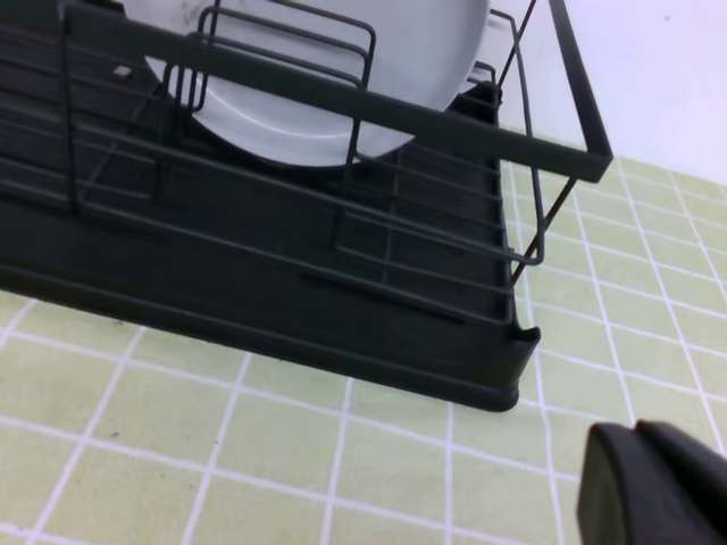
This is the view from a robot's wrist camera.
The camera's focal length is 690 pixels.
| lens-to-spot at pixel x=138, y=496 distance | 25 cm |
| distance the spot at pixel x=138, y=496 to the spot at pixel x=339, y=503 | 8 cm |
| viewer distance to the spot at pixel x=339, y=503 | 27 cm |
| lens-to-spot at pixel x=25, y=383 distance | 28 cm |
| depth at the spot at pixel x=431, y=362 | 33 cm |
| the spot at pixel x=287, y=47 vs the spot at pixel x=491, y=53 farther | the spot at pixel x=491, y=53 |
